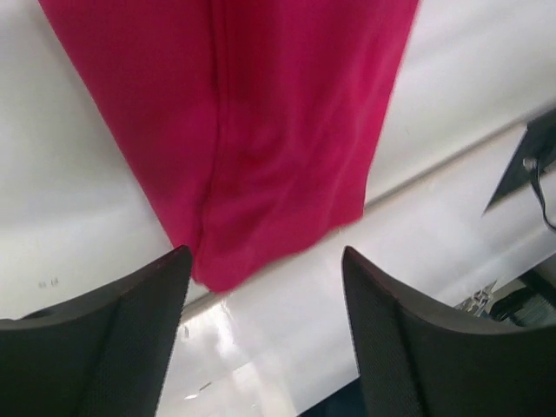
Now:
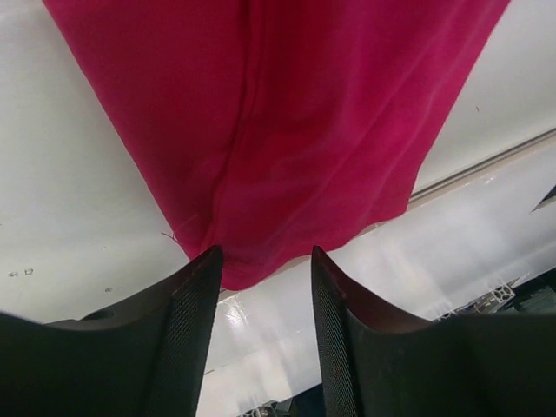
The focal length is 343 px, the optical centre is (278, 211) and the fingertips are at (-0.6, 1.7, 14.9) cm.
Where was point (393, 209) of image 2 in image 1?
[351, 215]
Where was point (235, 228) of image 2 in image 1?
[220, 237]
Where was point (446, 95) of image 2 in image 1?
[373, 120]
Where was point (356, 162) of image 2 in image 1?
[310, 177]
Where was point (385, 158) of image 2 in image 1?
[331, 172]
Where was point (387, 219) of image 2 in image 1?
[347, 223]
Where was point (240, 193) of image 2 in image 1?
[222, 207]
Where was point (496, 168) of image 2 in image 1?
[435, 178]
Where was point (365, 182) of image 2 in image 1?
[319, 191]
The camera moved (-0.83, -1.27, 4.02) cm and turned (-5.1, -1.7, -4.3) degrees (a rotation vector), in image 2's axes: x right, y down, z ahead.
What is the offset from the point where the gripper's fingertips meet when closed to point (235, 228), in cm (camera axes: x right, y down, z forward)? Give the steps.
Same point in image 1: (220, 237)
Lens distortion: small
Corrected for the turn = (220, 237) rotated by (5.1, 1.7, 4.3) degrees = (230, 202)
Disparity in y = 202 − 228 = -26 px
Pixels from centre = 202 − 211 = -9 px
Depth = (focal length × move down − pixels from centre × move ahead) / disparity = (343 × (-1.27) − (-9) × 4.02) / (-26) = (-435.61 − (-36.18)) / (-26) = -399.43 / (-26) = 15.4 cm
Right of the camera = (x − centre x) × depth / focal length = (235 − 278) × 15.4 / 343 = -1.9 cm
Down from the camera = (y − centre y) × depth / focal length = (228 − 211) × 15.4 / 343 = 0.8 cm
Offset = (right, down, depth) − fingertips = (-1.9, 0.8, 15.4) − (-0.6, 1.7, 14.9) = (-1.3, -0.9, 0.5) cm
Between the fingers? maybe
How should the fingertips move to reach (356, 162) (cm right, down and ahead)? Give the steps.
Same point in image 1: (310, 177)
Lens distortion: small
Corrected for the turn = (310, 177) rotated by (5.1, 1.7, 4.3) degrees = (324, 149)
Disparity in x = 324 − 356 = -32 px
Pixels from centre = 324 − 278 = 46 px
Depth = (focal length × move right − pixels from centre × move ahead) / disparity = (343 × (-0.83) − 46 × 4.02) / (-32) = (-284.69 − 184.92) / (-32) = -469.61 / (-32) = 14.7 cm
Right of the camera = (x − centre x) × depth / focal length = (356 − 278) × 14.7 / 343 = 3.3 cm
Down from the camera = (y − centre y) × depth / focal length = (162 − 211) × 14.7 / 343 = -2.1 cm
Offset = (right, down, depth) − fingertips = (3.3, -2.1, 14.7) − (-0.6, 1.7, 14.9) = (3.9, -3.8, -0.2) cm
Between the fingers? no
